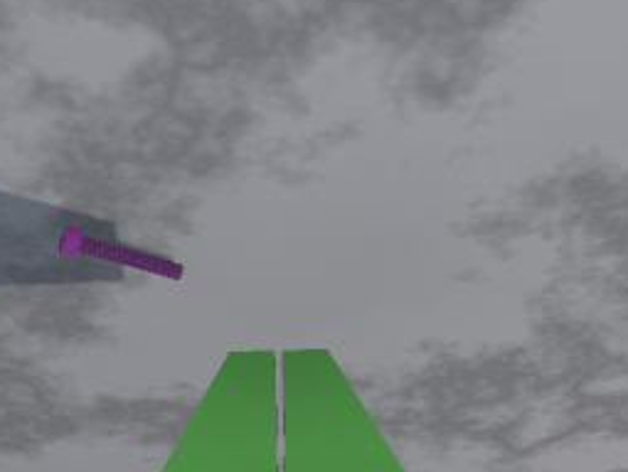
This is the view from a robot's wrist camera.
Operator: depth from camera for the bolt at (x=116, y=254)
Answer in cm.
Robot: I'd say 14.0 centimeters.
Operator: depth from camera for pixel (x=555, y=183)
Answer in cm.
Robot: I'd say 13.7 centimeters.
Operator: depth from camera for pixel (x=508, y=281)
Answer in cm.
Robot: I'd say 15.7 centimeters.
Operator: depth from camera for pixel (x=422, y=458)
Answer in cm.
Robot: I'd say 21.3 centimeters.
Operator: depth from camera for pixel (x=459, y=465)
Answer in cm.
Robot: I'd say 21.7 centimeters.
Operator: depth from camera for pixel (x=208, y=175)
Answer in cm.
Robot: I'd say 13.1 centimeters.
